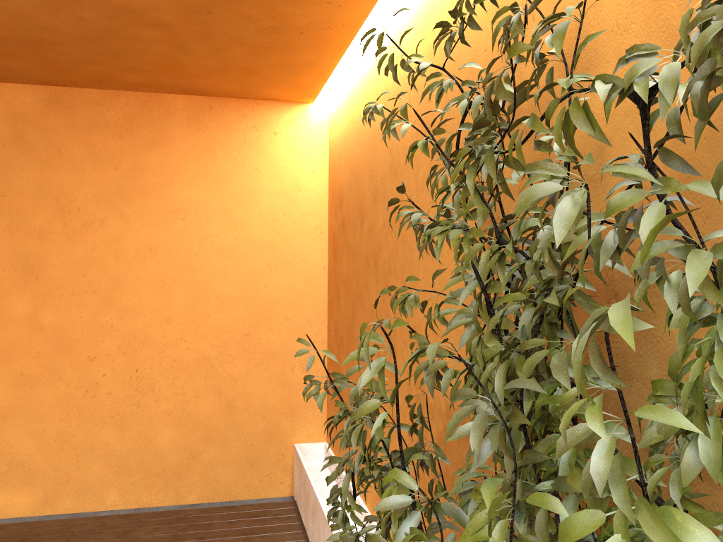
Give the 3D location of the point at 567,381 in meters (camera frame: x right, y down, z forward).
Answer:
(0.28, 0.15, 0.84)

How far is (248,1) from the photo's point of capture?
2894mm

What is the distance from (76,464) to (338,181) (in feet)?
8.95

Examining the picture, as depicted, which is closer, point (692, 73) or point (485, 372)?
point (692, 73)

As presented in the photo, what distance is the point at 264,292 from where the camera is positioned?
471 centimetres

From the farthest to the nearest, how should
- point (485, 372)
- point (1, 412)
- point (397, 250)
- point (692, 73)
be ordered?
point (1, 412)
point (397, 250)
point (485, 372)
point (692, 73)

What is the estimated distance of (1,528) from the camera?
4146 mm

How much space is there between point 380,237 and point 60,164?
252cm

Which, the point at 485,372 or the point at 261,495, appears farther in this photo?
the point at 261,495

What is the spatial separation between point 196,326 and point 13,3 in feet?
7.83

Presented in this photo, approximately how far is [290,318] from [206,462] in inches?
48.2

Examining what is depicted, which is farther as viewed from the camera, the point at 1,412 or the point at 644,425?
the point at 1,412

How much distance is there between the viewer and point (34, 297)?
435cm

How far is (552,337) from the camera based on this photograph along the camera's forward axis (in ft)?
3.48

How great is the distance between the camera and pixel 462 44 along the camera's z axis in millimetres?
2220

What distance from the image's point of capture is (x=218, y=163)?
4.62 m

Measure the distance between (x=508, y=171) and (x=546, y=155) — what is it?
22 cm

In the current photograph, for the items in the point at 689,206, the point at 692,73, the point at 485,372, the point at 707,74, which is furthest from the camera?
the point at 689,206

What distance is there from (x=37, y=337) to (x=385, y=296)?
8.74 feet

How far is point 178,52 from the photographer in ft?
11.9

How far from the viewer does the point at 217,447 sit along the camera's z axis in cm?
465

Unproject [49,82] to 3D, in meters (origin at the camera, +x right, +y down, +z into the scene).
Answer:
(-2.13, -1.28, 4.27)

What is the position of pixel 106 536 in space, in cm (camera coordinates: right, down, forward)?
(-164, 171, 404)
